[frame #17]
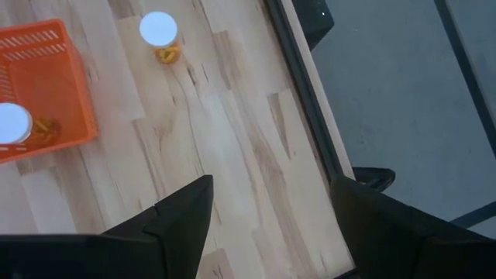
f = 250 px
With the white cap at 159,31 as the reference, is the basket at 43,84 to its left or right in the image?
left
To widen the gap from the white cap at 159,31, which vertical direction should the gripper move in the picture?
down
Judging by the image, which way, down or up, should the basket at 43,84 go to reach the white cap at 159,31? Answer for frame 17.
up
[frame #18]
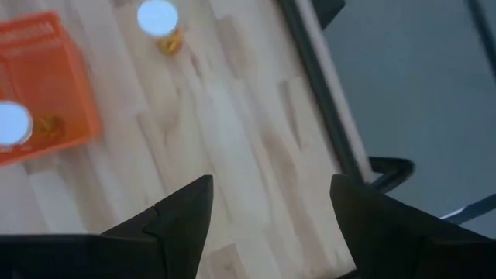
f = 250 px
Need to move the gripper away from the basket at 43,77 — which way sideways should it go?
right
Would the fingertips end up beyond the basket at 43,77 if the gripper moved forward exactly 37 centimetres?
yep
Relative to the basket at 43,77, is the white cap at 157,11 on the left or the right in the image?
right
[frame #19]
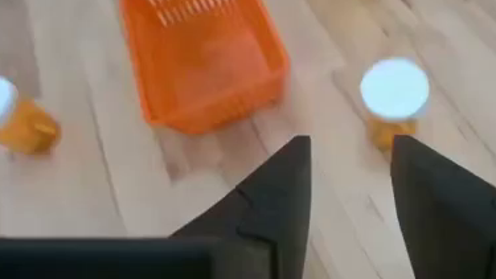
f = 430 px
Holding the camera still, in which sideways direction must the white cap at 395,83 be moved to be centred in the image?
left
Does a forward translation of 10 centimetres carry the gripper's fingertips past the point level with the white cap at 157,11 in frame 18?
nope
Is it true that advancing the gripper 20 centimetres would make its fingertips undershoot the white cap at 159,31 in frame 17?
yep
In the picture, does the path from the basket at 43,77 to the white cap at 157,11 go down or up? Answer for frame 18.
up
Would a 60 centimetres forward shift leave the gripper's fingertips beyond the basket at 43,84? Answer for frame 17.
yep
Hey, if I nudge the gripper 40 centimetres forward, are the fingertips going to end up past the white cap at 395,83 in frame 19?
yep
